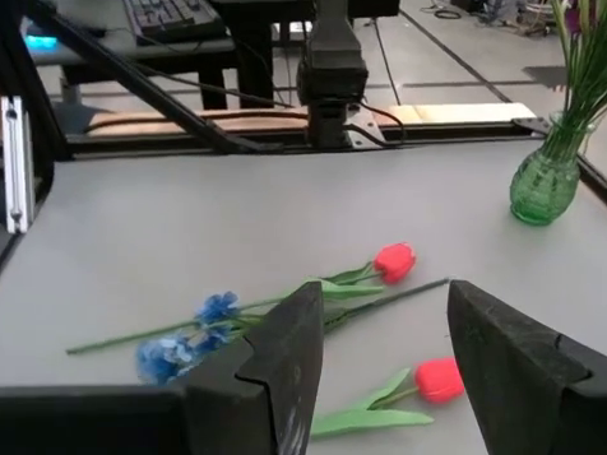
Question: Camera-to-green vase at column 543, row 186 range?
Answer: 0.457 metres

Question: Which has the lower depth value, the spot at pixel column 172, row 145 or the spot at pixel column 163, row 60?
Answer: The spot at pixel column 172, row 145

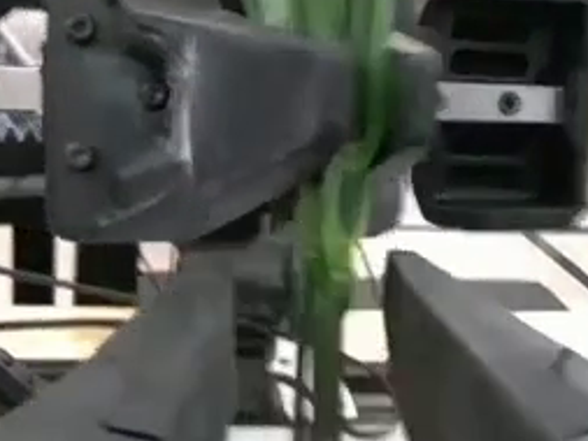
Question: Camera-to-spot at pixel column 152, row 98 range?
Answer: 0.140 metres

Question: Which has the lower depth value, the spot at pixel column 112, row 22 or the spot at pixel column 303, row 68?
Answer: The spot at pixel column 303, row 68

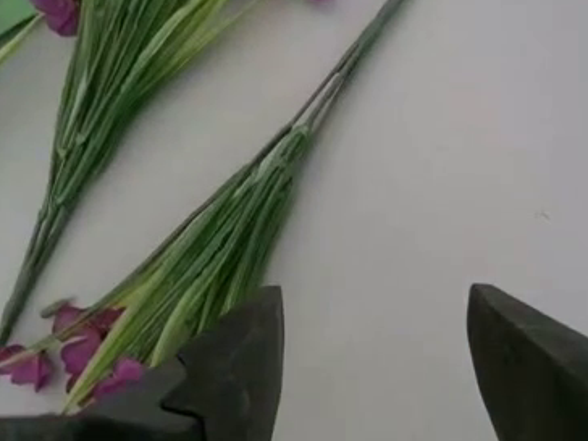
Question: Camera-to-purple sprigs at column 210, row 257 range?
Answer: 0.216 metres

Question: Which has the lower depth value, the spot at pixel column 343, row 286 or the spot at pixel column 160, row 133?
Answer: The spot at pixel column 343, row 286

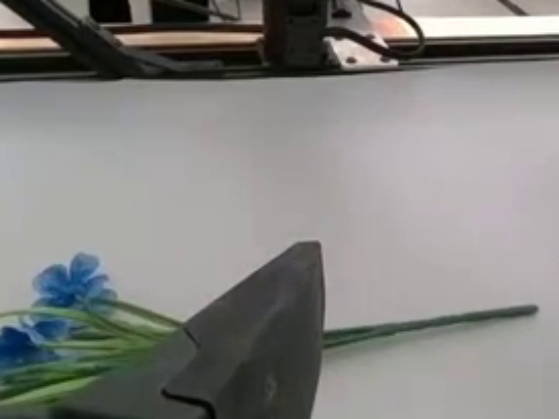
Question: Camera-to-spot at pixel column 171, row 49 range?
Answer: 0.584 metres

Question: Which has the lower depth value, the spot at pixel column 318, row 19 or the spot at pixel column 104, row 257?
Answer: The spot at pixel column 104, row 257

